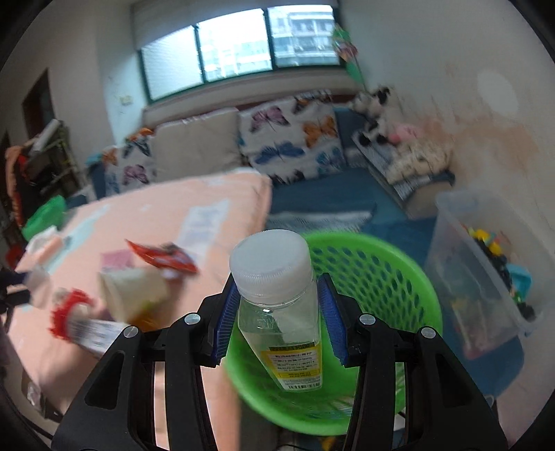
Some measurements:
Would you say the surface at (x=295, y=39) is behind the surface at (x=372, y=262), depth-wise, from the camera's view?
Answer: yes
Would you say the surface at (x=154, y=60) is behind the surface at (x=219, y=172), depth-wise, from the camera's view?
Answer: yes
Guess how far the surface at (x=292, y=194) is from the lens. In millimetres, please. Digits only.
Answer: 1063
